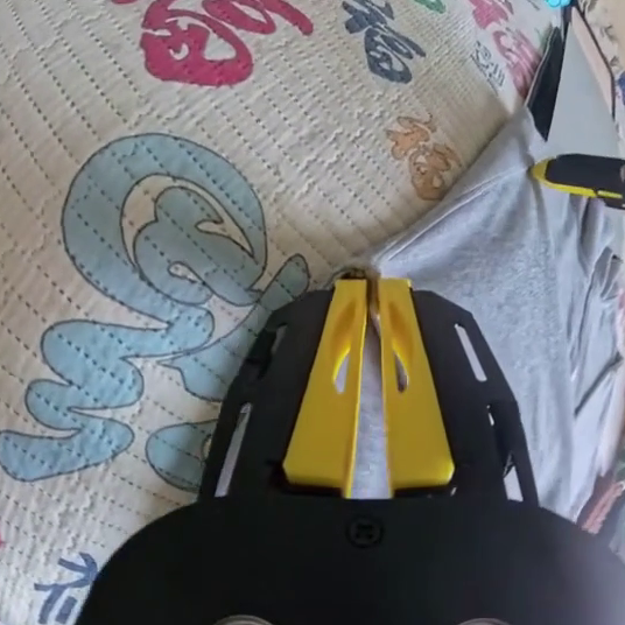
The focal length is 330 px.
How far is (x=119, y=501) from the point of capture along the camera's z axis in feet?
0.511

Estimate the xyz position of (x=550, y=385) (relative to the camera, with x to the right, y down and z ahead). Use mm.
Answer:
(296, 102, 340)

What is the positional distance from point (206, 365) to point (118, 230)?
0.086 meters

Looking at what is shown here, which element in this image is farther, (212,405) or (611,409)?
(611,409)

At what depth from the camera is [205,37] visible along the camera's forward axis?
0.157m

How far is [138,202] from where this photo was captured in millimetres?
154

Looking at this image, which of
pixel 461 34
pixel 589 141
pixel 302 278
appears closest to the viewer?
pixel 302 278

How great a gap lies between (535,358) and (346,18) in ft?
1.322

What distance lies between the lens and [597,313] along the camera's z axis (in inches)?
17.79

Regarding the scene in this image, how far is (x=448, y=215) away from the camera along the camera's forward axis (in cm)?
24.2

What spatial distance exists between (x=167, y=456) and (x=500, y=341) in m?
0.295

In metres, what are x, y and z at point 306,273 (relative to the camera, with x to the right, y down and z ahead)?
(-0.004, -0.024, 0.205)

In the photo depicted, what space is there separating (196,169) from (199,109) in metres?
0.038

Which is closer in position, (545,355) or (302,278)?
(302,278)

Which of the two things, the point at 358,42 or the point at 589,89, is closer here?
the point at 358,42

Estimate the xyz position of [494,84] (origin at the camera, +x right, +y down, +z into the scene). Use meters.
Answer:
(0.225, -0.292, 0.309)

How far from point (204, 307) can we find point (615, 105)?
1.785 m

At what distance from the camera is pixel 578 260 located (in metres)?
0.397

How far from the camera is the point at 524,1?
421mm

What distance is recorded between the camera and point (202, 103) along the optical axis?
0.164 meters

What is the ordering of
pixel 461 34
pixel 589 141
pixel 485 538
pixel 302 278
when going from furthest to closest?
pixel 589 141
pixel 461 34
pixel 302 278
pixel 485 538

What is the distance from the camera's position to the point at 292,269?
0.659 ft

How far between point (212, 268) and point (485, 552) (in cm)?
17.2
